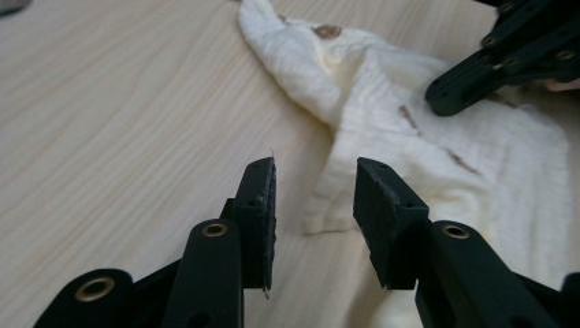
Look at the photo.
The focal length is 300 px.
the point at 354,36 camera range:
0.24 m
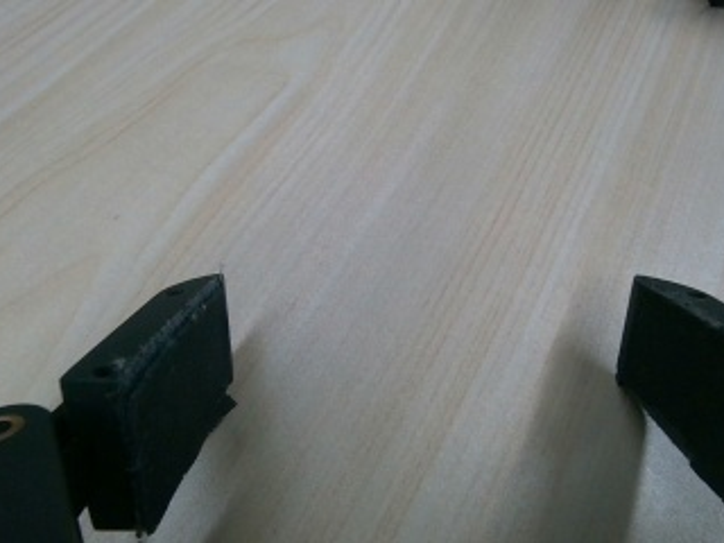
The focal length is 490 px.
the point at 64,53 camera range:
0.15 m
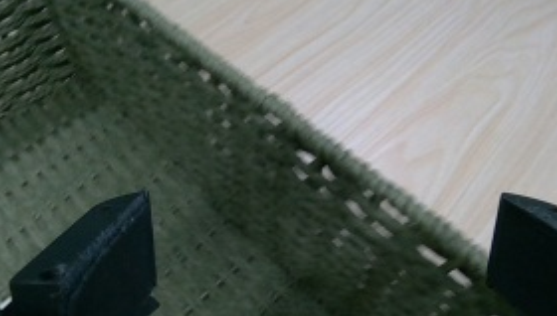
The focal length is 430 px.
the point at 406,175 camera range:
0.27 m
